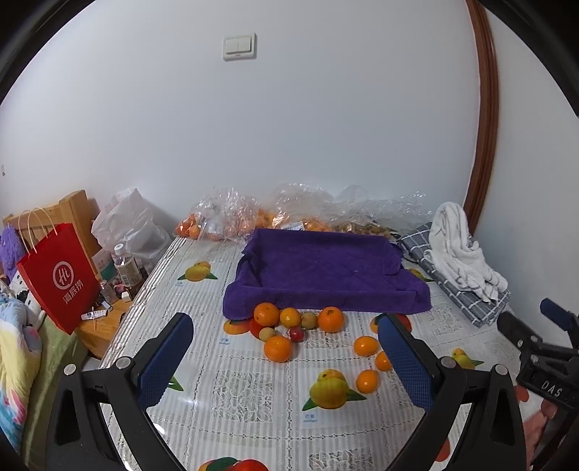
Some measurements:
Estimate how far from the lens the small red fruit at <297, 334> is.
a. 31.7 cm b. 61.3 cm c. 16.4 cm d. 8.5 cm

a

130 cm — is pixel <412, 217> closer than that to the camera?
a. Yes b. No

a

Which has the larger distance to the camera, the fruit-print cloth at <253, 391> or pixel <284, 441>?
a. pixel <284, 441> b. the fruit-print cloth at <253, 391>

b

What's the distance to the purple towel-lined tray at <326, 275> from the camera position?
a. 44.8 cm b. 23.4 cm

a

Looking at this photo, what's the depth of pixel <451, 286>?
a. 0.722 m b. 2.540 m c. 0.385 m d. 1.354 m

c

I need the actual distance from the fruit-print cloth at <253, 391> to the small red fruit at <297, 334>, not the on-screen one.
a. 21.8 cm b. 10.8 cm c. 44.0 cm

b

